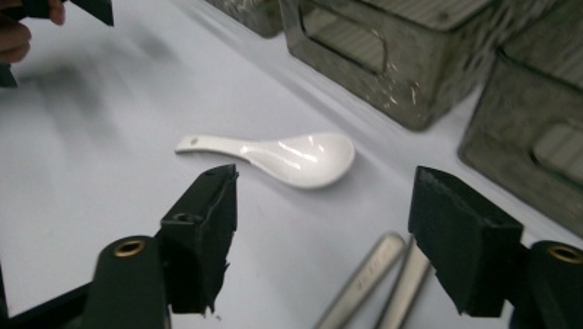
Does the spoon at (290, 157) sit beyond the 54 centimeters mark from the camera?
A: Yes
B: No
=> B
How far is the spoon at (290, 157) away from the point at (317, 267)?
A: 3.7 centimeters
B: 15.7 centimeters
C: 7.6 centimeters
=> C
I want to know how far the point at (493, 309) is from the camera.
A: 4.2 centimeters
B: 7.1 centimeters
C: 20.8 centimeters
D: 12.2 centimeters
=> B
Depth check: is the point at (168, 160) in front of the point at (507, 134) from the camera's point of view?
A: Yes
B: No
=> B
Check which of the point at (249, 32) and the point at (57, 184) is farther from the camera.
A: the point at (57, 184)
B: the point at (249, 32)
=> B
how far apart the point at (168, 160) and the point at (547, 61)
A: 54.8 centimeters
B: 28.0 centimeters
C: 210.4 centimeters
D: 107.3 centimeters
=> B
